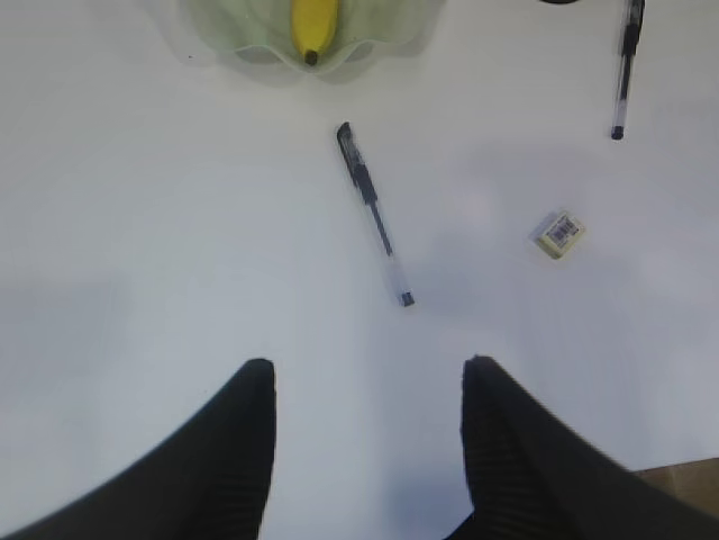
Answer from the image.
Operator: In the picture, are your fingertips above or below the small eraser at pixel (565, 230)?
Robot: In the picture, the fingertips are below the small eraser at pixel (565, 230).
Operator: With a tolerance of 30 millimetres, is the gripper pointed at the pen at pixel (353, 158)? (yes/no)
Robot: yes
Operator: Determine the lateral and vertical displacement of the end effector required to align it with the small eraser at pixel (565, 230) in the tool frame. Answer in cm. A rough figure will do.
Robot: Shift 15 centimetres right and 6 centimetres down.
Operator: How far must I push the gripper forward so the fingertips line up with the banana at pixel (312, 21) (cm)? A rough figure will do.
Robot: About 34 centimetres along the axis.
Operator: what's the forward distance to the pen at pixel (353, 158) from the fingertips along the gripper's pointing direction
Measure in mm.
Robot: Around 323 millimetres forward.
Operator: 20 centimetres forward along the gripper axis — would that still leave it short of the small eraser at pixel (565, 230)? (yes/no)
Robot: yes
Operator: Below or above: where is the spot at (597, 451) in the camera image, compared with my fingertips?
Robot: The spot at (597, 451) appears below the fingertips in the camera image.
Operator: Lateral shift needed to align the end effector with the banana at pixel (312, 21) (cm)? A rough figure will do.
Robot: Something like 4 centimetres left.
